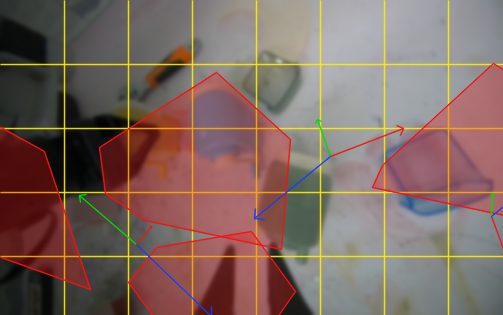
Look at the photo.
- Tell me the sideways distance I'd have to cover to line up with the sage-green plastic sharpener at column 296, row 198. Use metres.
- right by 0.04 m
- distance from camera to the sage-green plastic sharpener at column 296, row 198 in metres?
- 0.13 m
